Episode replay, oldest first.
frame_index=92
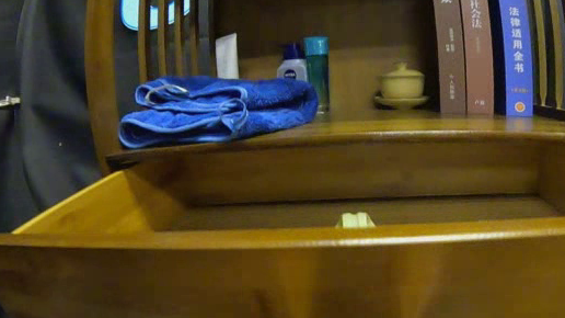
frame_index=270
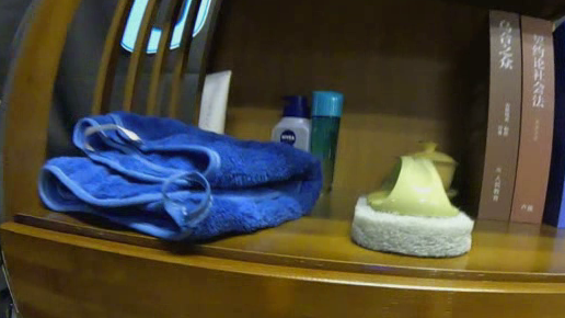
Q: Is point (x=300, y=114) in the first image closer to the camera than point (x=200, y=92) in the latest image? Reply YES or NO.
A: YES
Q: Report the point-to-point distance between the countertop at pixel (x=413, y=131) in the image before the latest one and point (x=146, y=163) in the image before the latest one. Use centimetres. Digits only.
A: 28
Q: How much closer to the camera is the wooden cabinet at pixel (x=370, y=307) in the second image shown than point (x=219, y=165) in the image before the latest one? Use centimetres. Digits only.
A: 27
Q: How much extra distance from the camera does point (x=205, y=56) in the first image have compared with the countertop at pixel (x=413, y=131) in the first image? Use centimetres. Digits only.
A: 33
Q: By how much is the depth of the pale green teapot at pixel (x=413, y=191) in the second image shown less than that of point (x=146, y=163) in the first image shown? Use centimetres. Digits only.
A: 19
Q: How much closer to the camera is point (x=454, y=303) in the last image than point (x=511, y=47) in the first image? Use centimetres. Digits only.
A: 24
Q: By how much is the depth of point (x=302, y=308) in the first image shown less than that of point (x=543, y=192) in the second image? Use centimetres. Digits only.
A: 15
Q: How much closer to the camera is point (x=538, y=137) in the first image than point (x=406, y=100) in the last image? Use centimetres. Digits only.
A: 23
